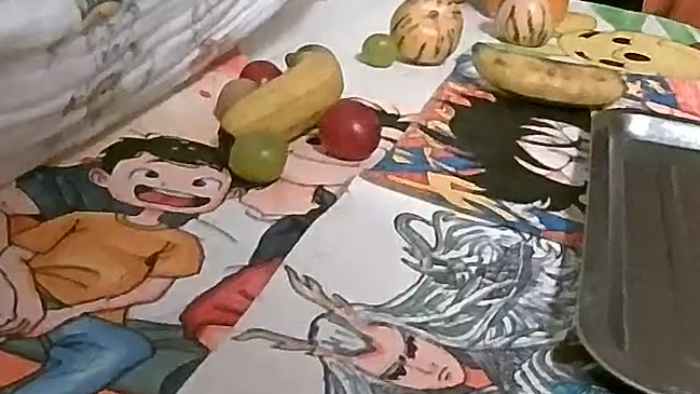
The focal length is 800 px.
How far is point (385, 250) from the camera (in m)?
0.321
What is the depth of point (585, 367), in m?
0.271
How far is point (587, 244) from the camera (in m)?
0.337
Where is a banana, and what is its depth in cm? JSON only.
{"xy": [518, 72], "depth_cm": 51.0}
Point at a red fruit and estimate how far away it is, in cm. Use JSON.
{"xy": [350, 131], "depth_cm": 40.5}
